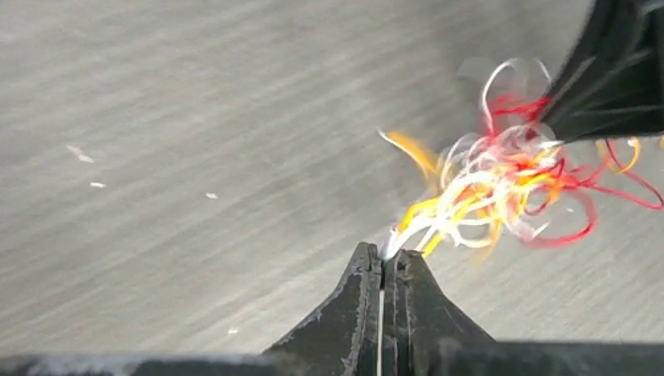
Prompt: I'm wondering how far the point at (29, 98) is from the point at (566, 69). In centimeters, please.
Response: about 27.9 cm

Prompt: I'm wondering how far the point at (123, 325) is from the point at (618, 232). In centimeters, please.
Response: about 32.8 cm

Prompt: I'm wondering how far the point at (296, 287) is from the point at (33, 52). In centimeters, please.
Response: about 18.1 cm

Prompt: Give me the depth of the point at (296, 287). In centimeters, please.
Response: about 32.6 cm

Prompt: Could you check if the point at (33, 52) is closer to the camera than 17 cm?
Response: no

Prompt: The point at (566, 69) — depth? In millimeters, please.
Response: about 301 mm

